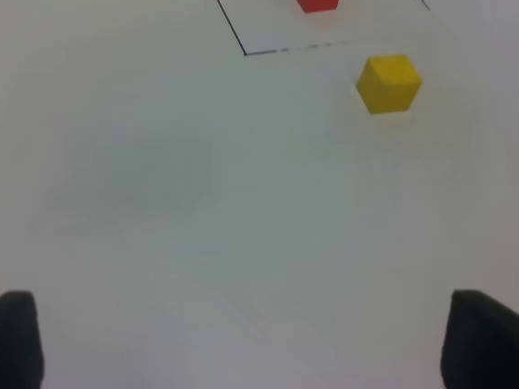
- To slide the yellow block at 390,82 to the horizontal centre of the photo, which way should it move, left or right?
1: left
2: right
- 1
- Turned upside down by a half turn, would the image show the yellow block at 390,82 in its left half?
1: yes
2: no
- 1
